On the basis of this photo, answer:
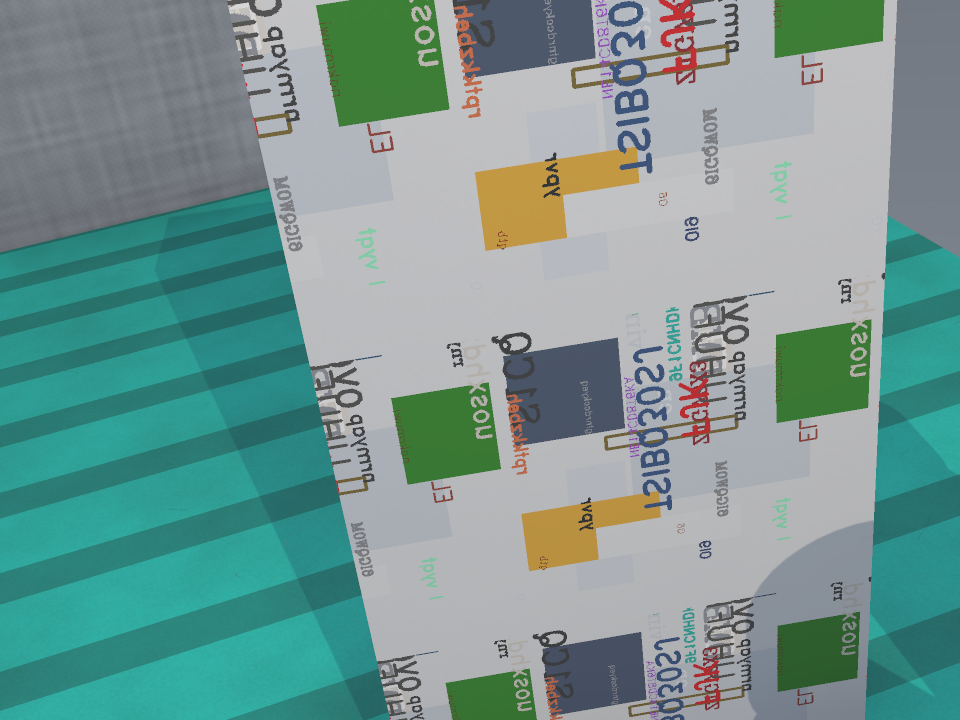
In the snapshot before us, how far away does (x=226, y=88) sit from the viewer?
1.777ft

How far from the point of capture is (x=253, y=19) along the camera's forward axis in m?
0.167

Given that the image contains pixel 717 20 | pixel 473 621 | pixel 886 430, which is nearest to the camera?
pixel 717 20

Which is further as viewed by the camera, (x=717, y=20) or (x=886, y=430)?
(x=886, y=430)

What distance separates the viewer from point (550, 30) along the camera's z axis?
0.172 meters

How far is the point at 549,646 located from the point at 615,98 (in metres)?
0.104

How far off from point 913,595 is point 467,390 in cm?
14.7

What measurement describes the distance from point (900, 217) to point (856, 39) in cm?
180.6

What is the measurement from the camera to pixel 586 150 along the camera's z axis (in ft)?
0.594

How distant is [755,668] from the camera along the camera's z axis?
0.237 metres

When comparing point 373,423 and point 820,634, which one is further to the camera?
point 820,634

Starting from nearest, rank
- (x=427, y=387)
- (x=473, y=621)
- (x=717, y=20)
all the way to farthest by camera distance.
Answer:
(x=717, y=20), (x=427, y=387), (x=473, y=621)

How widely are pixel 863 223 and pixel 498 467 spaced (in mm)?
70

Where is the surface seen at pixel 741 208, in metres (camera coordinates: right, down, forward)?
(0.040, -0.023, 0.189)

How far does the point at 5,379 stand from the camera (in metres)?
0.440

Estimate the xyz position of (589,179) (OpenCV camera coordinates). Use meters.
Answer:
(0.016, -0.027, 0.183)

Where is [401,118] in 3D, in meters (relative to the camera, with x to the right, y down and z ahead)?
(-0.011, -0.034, 0.176)

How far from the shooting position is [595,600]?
0.224 meters

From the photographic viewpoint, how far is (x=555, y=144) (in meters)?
0.180

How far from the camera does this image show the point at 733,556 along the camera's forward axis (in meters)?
0.223

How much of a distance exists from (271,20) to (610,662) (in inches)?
5.21

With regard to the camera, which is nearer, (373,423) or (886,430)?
(373,423)

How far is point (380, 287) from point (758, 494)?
7.8 cm
